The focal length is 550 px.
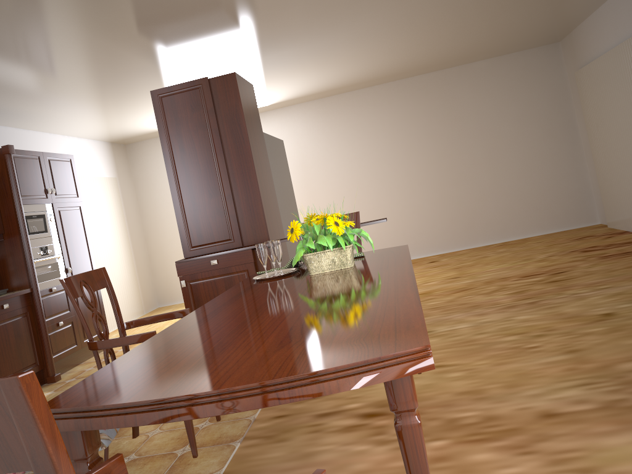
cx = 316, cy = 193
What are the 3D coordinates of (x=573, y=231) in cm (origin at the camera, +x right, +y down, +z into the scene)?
(327, 49, 694)

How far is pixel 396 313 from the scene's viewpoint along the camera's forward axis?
118 cm

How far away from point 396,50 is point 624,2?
2.21 meters

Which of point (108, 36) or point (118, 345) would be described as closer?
point (118, 345)

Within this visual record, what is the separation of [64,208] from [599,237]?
5705 millimetres

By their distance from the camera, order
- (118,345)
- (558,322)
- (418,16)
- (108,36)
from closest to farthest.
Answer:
(118,345) < (558,322) < (108,36) < (418,16)

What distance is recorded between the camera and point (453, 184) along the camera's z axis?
7425 mm

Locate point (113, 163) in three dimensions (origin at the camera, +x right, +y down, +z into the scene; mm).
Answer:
(-2829, -412, 7614)

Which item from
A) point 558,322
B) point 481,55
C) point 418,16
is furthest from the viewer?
point 481,55

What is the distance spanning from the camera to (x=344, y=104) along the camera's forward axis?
25.0 ft

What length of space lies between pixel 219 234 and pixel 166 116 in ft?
3.46

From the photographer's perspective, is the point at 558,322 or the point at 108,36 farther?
the point at 108,36

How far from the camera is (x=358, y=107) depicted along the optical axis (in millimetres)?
7599

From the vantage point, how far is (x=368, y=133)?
7.58 m

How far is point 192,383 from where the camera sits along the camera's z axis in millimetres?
967

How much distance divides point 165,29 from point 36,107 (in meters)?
2.04

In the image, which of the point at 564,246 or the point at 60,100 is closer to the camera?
the point at 60,100

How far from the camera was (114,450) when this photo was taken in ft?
9.09

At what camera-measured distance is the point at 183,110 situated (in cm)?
444

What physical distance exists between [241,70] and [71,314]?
9.22ft

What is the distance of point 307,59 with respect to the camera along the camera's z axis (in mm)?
5455

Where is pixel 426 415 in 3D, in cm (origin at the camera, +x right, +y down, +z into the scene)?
(49, 99, 245)

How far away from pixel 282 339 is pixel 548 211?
687 centimetres
